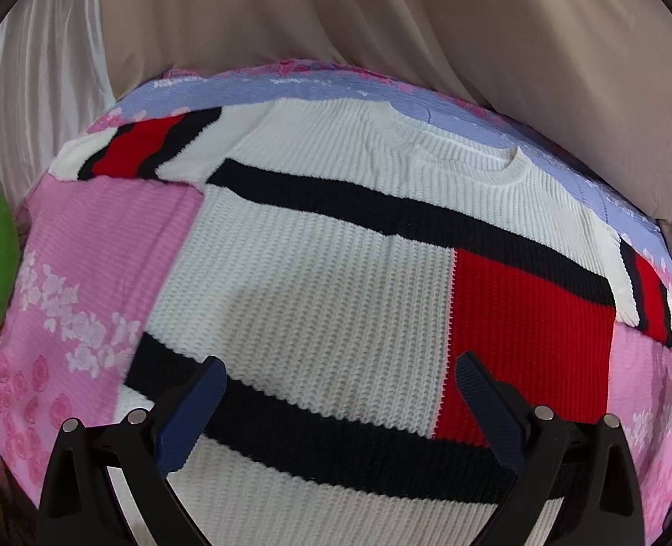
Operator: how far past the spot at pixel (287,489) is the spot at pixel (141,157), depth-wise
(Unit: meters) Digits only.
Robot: 0.132
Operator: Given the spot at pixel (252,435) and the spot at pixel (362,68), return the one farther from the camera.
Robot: spot at pixel (362,68)
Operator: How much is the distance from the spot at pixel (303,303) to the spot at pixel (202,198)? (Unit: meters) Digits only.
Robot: 0.148
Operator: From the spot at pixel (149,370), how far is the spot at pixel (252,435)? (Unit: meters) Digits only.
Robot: 0.088
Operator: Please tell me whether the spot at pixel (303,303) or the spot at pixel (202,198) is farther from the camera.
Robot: spot at pixel (202,198)
